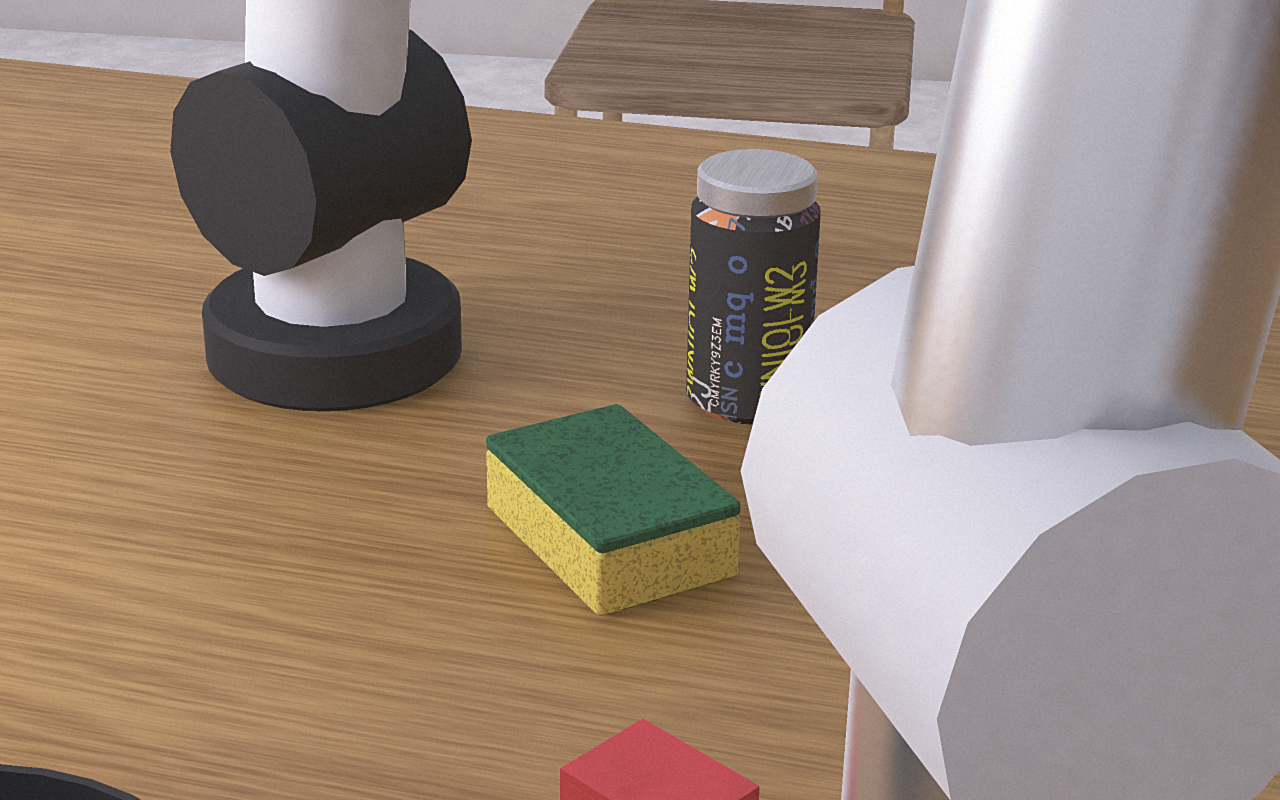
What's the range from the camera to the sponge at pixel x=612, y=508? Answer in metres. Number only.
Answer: 0.823
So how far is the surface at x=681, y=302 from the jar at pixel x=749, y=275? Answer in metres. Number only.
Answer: 0.173
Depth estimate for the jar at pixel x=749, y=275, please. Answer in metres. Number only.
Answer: 0.930
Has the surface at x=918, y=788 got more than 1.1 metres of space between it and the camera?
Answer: nope
